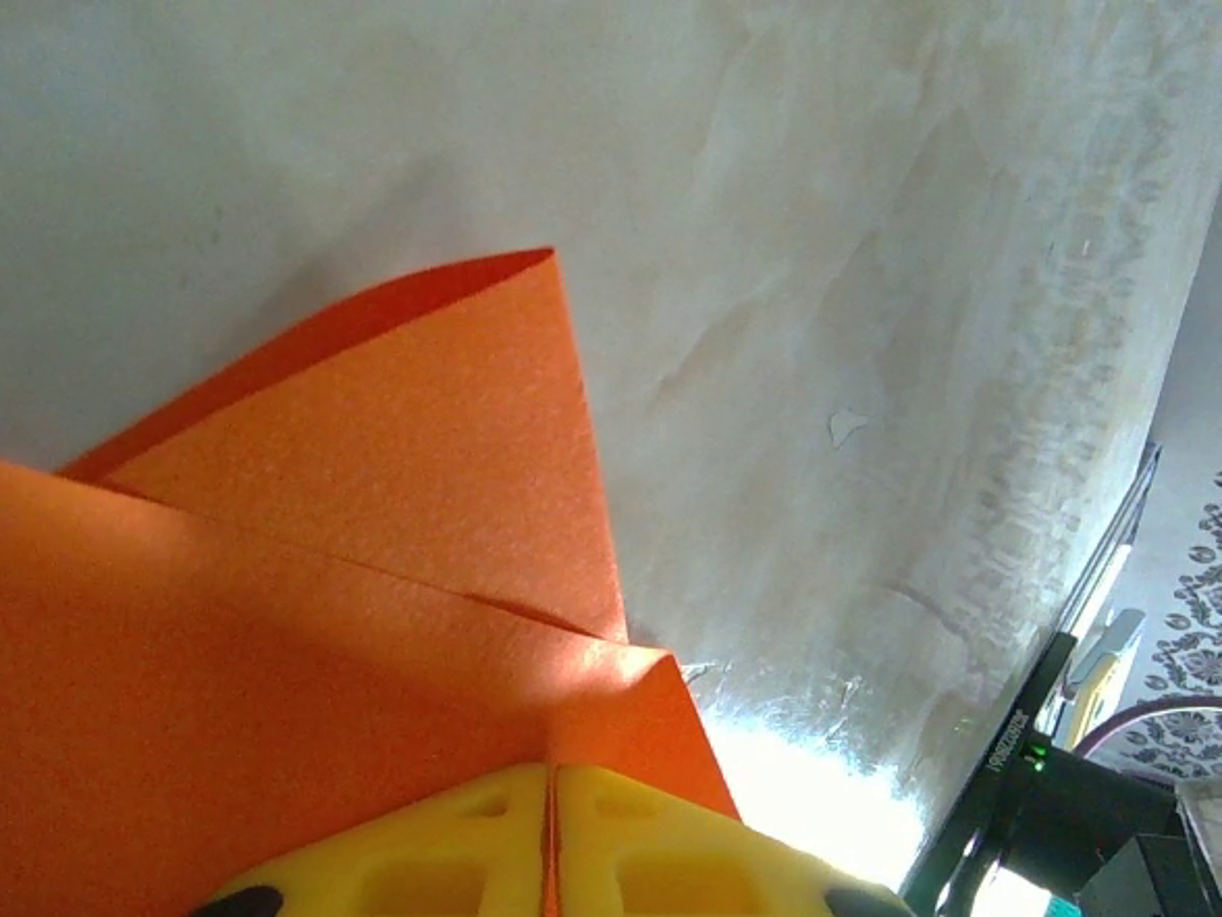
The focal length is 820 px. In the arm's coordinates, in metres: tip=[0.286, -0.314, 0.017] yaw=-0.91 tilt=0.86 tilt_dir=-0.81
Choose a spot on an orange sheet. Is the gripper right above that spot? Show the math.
Orange sheet: at (319, 597)
Where the gripper would land: (529, 791)
Error right in the image ≈ -0.026 m
Error up in the image ≈ 0.035 m
Image right, in the arm's axes = (cos(yaw), sin(yaw)) = (cos(-0.91), sin(-0.91)) = (0.614, -0.790)
Image up, in the arm's axes = (-sin(yaw), cos(yaw)) = (0.790, 0.614)
Move = error right · image right + error up · image up = -0.026 · (0.614, -0.790) + 0.035 · (0.790, 0.614) = (0.012, 0.042) m
Target = tip + move = (0.286, -0.314) + (0.012, 0.042) = (0.298, -0.272) m
Distance to move = √(0.012² + 0.042²) = 0.044 m
Lined up (within 0.02 m)? 0.044 ≥ 0.02, so no
